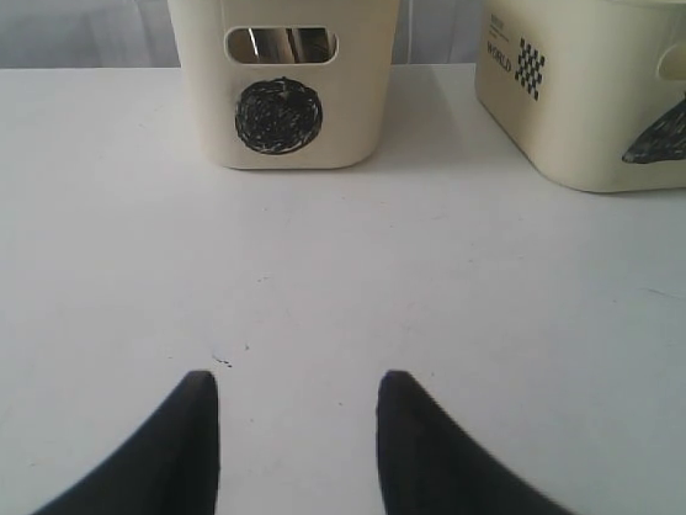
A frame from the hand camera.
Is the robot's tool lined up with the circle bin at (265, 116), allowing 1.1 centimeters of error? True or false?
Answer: False.
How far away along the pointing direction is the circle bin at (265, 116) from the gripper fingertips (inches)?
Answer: 14.4 inches.
